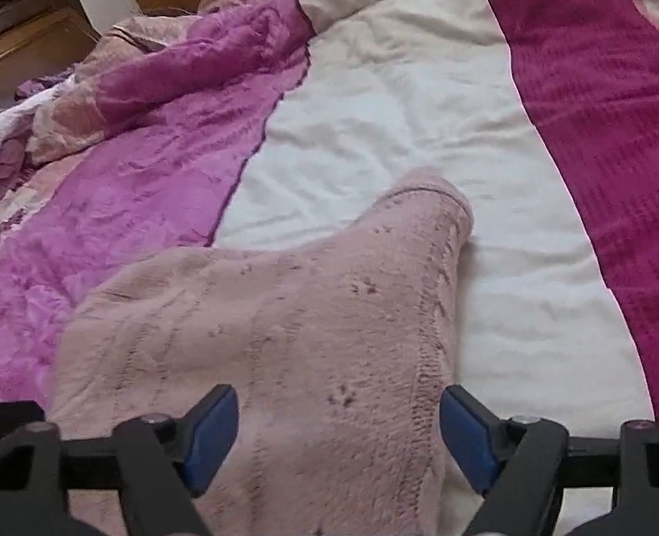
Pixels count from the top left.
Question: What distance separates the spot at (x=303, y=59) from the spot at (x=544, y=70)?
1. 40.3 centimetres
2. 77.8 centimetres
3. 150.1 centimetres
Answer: 1. 40.3 centimetres

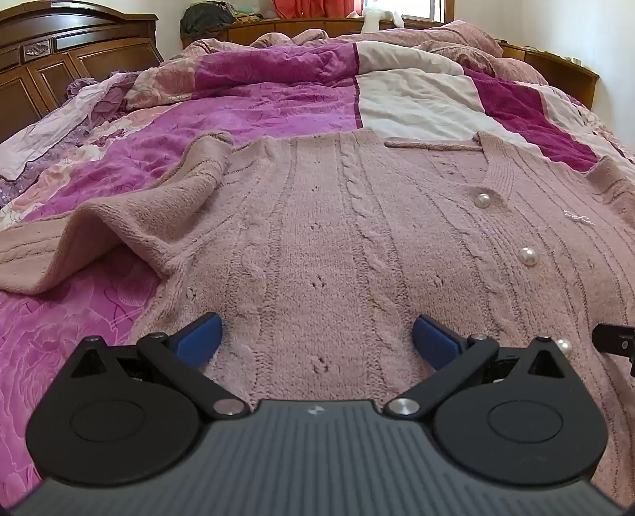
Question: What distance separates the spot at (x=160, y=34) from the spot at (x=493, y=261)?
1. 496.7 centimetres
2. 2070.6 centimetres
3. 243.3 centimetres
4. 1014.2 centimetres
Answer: 3. 243.3 centimetres

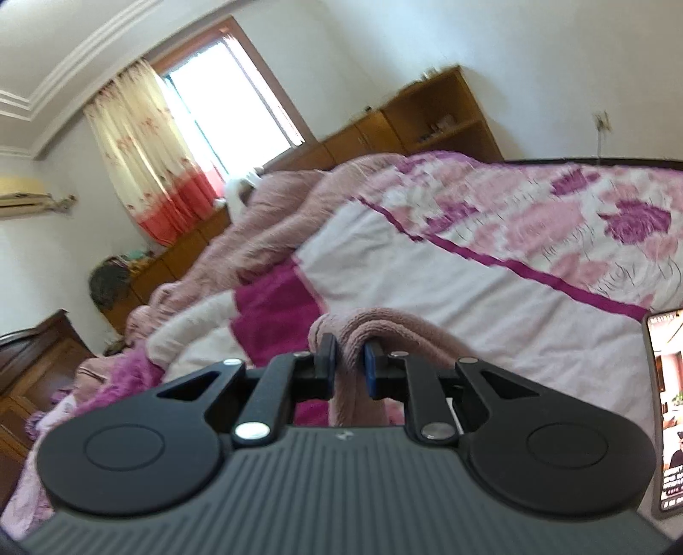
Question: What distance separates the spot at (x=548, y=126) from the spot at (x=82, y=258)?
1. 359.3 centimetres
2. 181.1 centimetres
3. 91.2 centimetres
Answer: 1. 359.3 centimetres

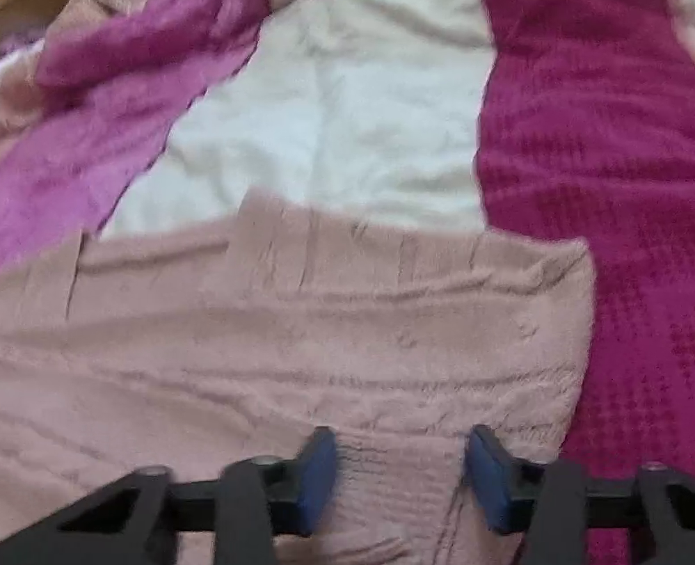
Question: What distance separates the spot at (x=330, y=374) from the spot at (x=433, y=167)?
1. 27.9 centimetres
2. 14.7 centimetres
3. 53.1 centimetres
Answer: 2. 14.7 centimetres

